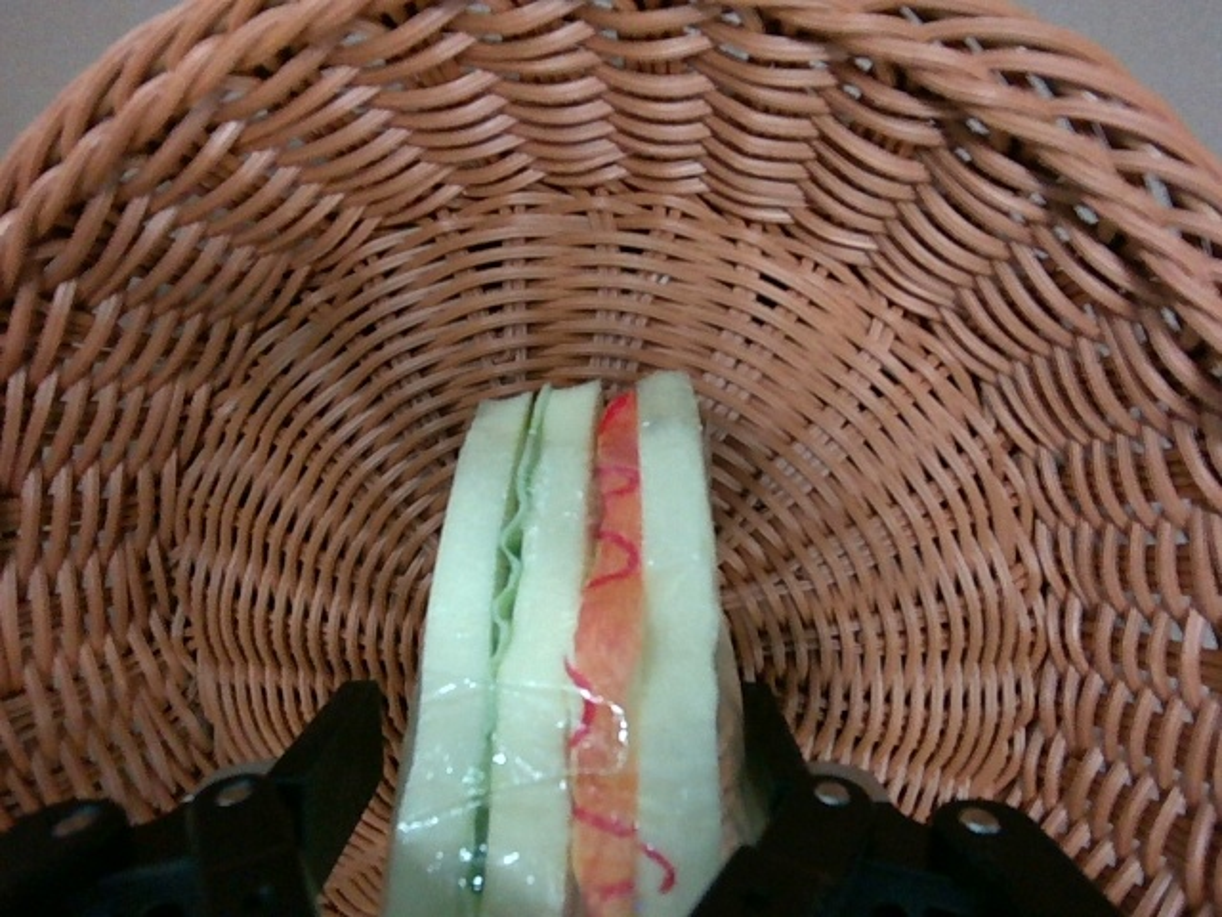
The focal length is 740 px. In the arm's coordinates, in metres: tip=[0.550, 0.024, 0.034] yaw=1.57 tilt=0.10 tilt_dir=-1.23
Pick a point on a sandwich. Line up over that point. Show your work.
Sandwich: at (573, 650)
Where the gripper would land: (574, 664)
Gap right in the picture ≈ 0.010 m
Gap up in the picture ≈ 0.032 m
Picture right, in the arm's axes = (cos(yaw), sin(yaw)) = (cos(1.57), sin(1.57)) = (0.001, 1.000)
Picture up, in the arm's axes = (-sin(yaw), cos(yaw)) = (-1.000, 0.001)
Move = gap right * picture right + gap up * picture up = 0.010 * (0.001, 1.000) + 0.032 * (-1.000, 0.001) = (-0.032, 0.010) m
Goal = tip + move = (0.550, 0.024) + (-0.032, 0.010) = (0.518, 0.034) m
Length of the move = sqrt((-0.032)^2 + 0.010^2) = 0.034 m
Lined up to begin with (within 0.02 m)? 0.034 >= 0.02, so no
